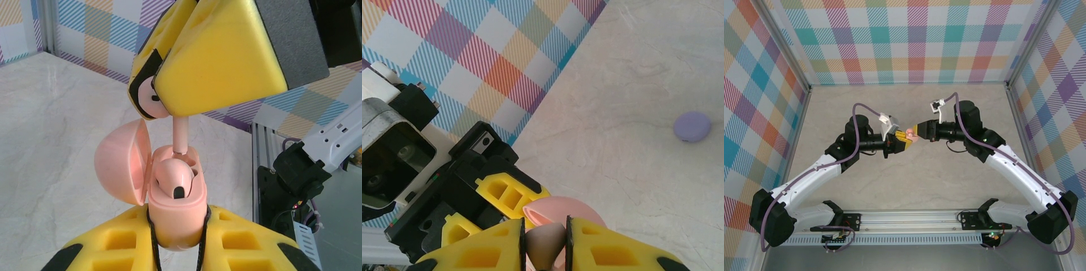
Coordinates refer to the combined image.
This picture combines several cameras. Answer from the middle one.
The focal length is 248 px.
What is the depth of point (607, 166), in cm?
46.8
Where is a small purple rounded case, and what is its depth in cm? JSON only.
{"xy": [693, 126], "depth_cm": 36.6}
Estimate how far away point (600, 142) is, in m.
0.505
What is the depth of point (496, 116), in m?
0.749
